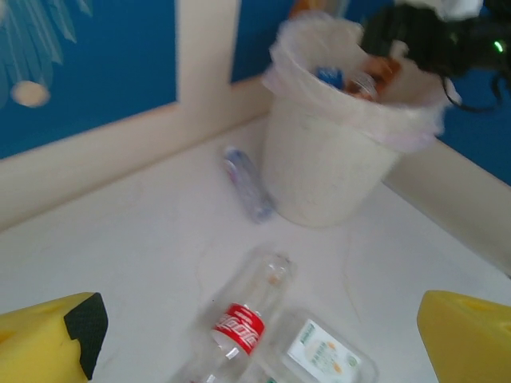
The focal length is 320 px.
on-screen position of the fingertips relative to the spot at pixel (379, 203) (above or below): Below.
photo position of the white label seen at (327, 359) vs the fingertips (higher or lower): Lower.
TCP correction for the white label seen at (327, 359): Right 93 millimeters and down 313 millimeters.
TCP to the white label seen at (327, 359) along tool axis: 210 millimeters.
